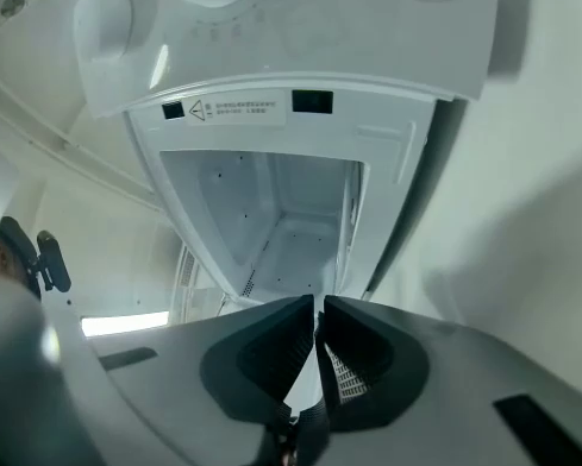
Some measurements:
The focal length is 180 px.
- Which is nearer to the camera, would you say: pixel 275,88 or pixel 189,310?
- Pixel 275,88.
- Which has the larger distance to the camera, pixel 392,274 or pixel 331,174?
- Pixel 331,174.
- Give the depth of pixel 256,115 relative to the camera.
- 0.089 m.
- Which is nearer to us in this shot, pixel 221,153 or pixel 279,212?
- Pixel 221,153.
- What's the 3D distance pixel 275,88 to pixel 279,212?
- 0.398 m.
